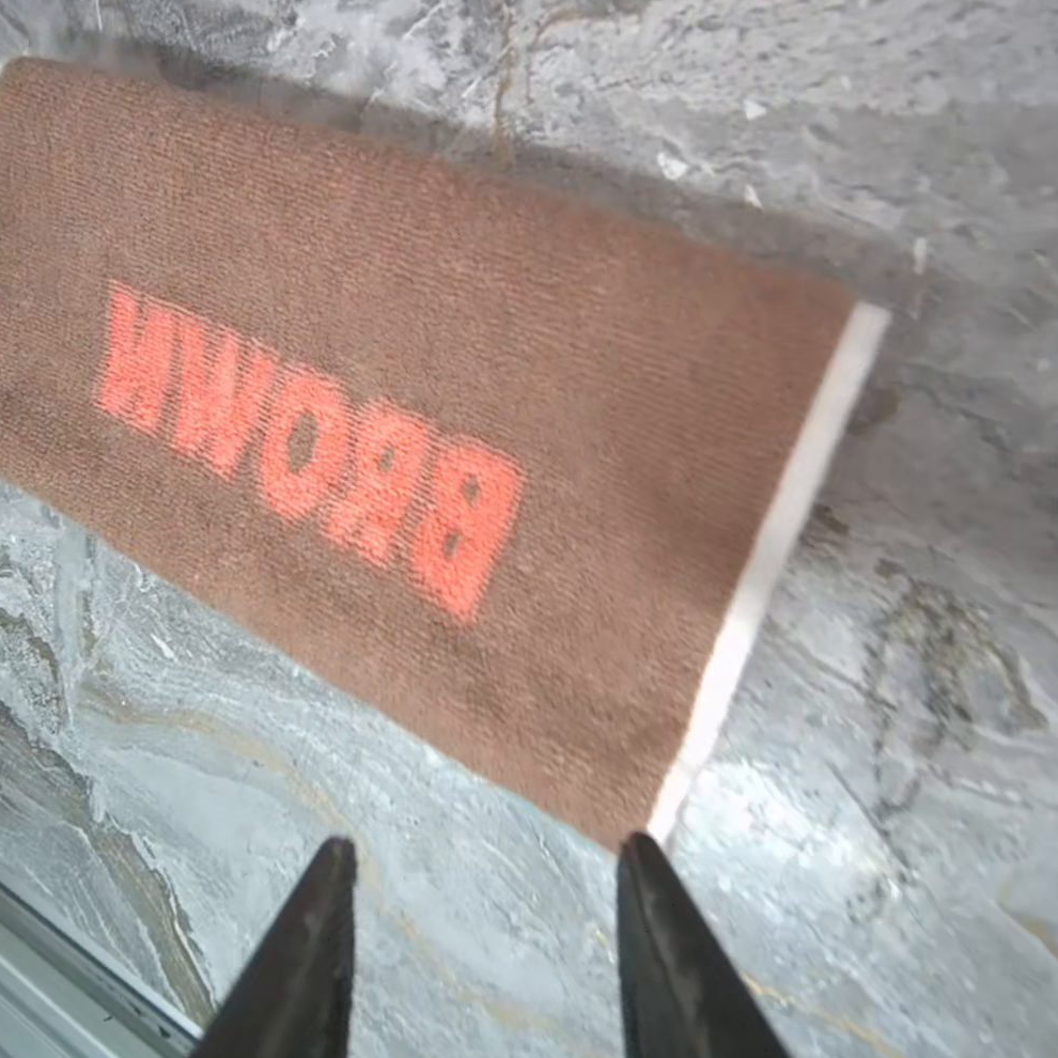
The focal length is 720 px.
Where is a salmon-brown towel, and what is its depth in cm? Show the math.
Location: (459, 423)
Edge pixels: (256, 633), (449, 166)
Size in the image = √((449 - 256)² + (633 - 166)²) = 505 px
Actual size ≈ 12.5 cm
Depth = focal length · actual size / size in the image = 720 · 12.5 / 505 = 17.8 cm
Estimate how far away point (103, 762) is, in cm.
26.4
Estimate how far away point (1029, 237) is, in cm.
13.5
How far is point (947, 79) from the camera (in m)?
0.139
